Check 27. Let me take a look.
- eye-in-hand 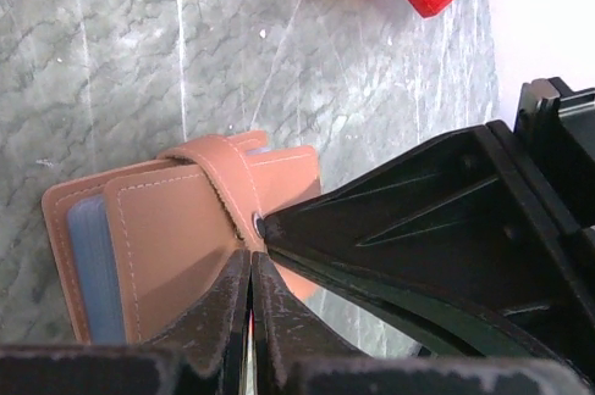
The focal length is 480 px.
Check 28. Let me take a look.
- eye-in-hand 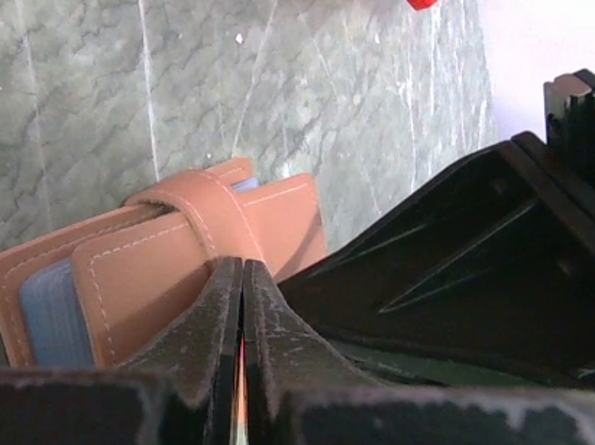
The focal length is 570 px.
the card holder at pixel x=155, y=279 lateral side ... Left.
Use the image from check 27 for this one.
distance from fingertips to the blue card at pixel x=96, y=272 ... 4.9 centimetres.
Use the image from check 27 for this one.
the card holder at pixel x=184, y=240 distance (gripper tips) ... 2.4 centimetres.
